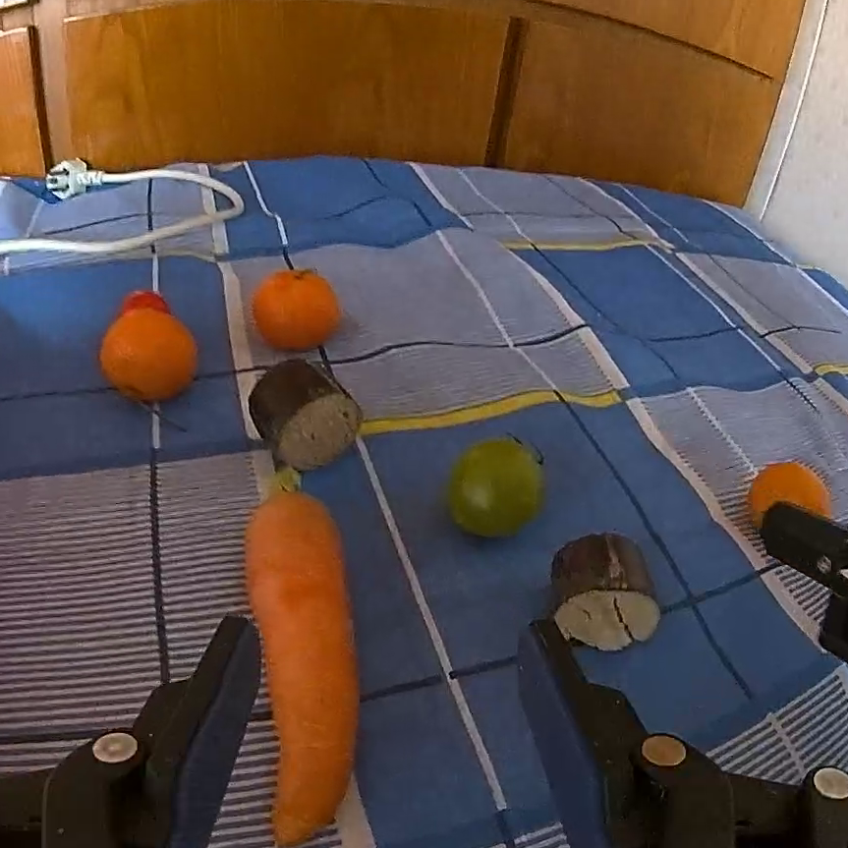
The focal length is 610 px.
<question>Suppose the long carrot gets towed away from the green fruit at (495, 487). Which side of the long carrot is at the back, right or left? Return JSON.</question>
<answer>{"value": "right"}</answer>
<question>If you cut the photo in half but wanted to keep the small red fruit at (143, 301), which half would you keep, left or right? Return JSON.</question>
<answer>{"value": "left"}</answer>
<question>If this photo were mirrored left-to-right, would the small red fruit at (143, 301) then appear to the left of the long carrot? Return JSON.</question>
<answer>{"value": "no"}</answer>
